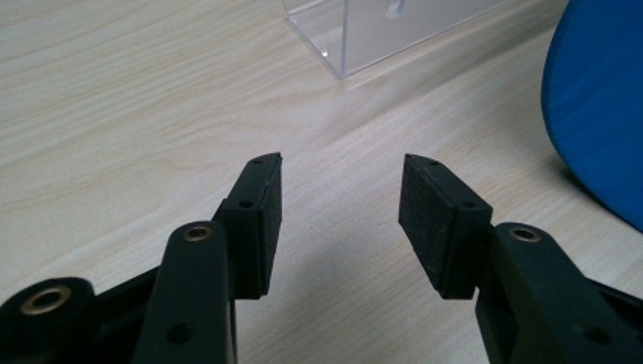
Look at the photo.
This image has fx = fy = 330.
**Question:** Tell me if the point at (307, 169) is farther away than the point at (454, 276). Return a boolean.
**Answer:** true

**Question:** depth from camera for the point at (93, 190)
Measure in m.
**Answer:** 0.148 m

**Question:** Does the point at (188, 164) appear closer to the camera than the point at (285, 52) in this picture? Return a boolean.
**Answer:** true

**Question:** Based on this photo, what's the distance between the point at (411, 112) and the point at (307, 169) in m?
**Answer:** 0.062 m

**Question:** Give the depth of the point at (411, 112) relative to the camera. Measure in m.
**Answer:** 0.167 m

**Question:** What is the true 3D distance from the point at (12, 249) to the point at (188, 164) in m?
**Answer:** 0.077 m

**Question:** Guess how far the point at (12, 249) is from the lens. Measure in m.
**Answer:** 0.135 m

